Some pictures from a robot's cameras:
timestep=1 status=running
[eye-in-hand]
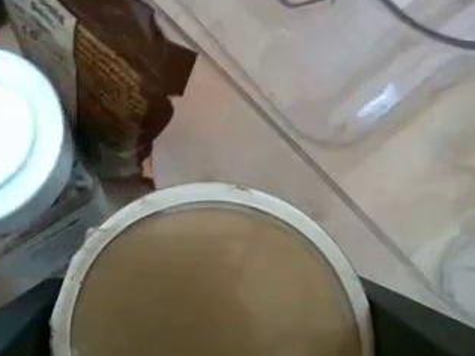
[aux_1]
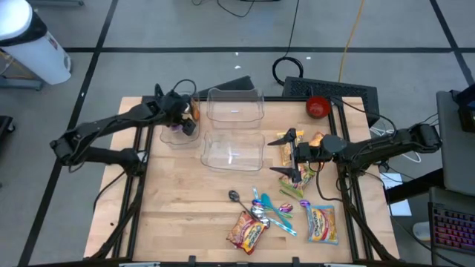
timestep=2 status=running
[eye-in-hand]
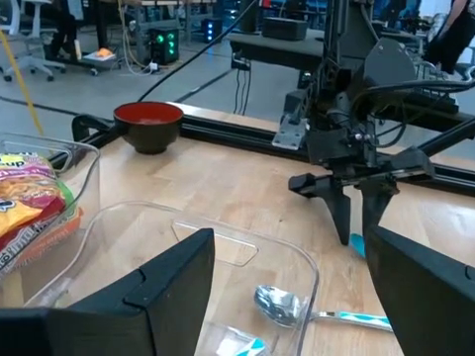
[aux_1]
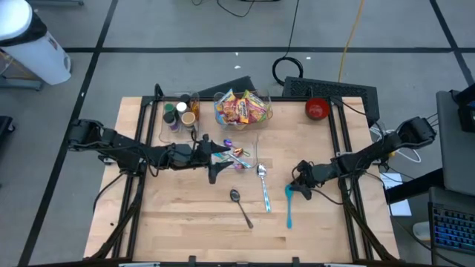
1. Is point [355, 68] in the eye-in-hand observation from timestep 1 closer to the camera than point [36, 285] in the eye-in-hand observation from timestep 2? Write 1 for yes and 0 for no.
1
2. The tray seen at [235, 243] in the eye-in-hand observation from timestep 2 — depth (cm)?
38.7 centimetres.
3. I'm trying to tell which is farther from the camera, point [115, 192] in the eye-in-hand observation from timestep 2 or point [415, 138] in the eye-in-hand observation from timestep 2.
Point [415, 138] in the eye-in-hand observation from timestep 2.
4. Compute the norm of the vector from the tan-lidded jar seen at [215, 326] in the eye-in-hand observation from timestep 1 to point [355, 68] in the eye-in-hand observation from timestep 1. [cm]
19.5 centimetres.
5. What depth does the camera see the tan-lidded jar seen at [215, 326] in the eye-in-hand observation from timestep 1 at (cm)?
8.1 centimetres.
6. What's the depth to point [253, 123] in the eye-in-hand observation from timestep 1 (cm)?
23.3 centimetres.
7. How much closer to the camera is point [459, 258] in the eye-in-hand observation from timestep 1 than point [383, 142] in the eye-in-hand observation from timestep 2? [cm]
48.8 centimetres.
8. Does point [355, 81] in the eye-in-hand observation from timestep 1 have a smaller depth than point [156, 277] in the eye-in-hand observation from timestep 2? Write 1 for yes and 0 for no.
0
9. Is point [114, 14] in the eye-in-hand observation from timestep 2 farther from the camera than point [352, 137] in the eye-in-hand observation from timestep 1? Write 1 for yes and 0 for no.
1
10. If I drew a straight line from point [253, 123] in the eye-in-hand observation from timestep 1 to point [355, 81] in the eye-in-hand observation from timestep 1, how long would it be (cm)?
5.5 centimetres.
